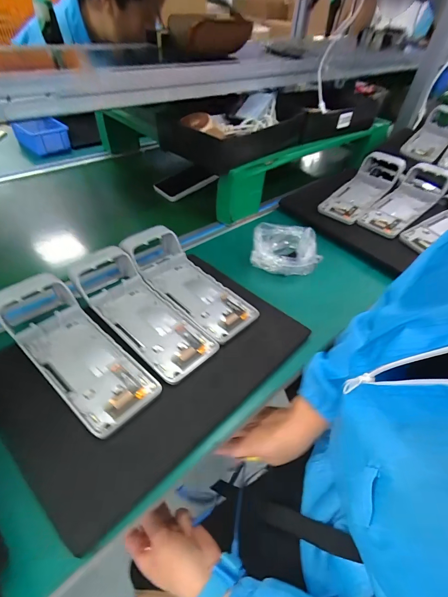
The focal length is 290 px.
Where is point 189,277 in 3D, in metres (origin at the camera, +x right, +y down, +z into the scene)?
(-0.053, -0.029, 0.462)

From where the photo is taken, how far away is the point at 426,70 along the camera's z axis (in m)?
0.960

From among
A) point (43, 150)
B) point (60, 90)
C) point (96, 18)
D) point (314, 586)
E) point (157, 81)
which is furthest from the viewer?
point (96, 18)

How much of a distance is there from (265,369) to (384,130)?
872 mm

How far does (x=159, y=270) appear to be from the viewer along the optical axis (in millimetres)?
455

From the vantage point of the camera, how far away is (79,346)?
35.8cm

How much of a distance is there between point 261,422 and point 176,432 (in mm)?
123

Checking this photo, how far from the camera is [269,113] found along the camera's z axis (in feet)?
2.129

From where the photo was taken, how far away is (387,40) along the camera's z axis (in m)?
1.010

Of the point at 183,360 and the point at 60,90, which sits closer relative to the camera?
the point at 183,360

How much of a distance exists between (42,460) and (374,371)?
30.9 centimetres

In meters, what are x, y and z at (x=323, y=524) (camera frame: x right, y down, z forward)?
(0.108, 0.246, 0.286)

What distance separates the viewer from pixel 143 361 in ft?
1.118

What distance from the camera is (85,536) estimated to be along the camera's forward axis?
0.719 ft

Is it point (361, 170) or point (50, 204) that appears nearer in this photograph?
point (361, 170)

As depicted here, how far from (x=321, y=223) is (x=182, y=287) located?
0.344 m

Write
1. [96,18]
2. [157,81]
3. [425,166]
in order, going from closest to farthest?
[157,81]
[425,166]
[96,18]

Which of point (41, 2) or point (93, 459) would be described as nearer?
point (93, 459)

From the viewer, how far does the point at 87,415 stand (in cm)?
28.9

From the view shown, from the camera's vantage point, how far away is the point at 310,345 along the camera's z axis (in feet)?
1.282

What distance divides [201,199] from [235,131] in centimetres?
18.0

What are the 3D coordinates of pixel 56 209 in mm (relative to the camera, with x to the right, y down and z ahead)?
(-433, -220, 804)

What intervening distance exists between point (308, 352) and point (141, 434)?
0.231 metres
